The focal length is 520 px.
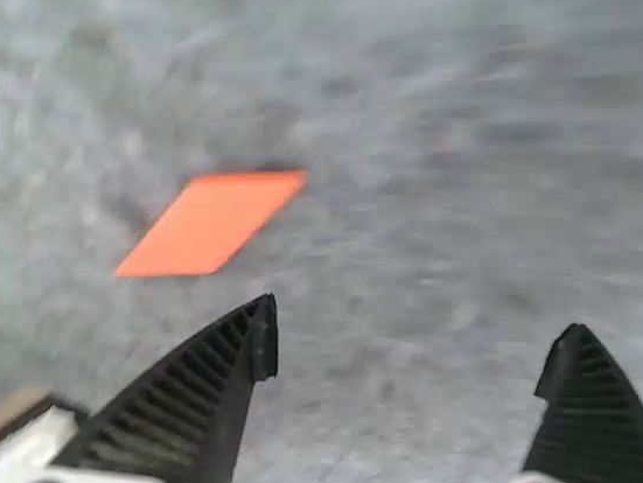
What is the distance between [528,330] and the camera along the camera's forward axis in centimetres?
20.1

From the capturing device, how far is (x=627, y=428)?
88 millimetres

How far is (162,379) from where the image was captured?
9.7 cm

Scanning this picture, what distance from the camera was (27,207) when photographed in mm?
181

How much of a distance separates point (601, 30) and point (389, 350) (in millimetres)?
129

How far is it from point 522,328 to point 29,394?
0.201 metres

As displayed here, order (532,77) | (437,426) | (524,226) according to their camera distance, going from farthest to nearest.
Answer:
(437,426), (524,226), (532,77)

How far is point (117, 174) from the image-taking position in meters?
0.175

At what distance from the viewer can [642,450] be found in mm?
83

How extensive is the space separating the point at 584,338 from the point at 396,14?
0.102 metres

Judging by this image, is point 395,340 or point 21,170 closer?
point 21,170

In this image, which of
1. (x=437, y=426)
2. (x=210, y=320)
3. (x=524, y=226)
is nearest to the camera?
(x=524, y=226)

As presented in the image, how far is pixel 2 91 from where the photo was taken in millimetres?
164

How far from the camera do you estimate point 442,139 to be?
0.169 meters

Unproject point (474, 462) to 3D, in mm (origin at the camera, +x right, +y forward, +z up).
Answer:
(67, 234, -97)

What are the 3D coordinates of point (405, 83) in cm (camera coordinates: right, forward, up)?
(2.6, 16.2, 4.9)

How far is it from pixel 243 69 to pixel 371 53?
1.56 inches

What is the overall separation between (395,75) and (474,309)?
9.1cm

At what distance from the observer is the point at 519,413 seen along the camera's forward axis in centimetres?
22.0

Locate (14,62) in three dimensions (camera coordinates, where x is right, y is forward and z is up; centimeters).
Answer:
(-9.4, 16.0, 5.5)

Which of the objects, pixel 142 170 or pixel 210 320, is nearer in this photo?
pixel 142 170

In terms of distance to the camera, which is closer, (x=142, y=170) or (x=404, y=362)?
(x=142, y=170)

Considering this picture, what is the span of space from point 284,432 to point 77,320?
9.7 cm
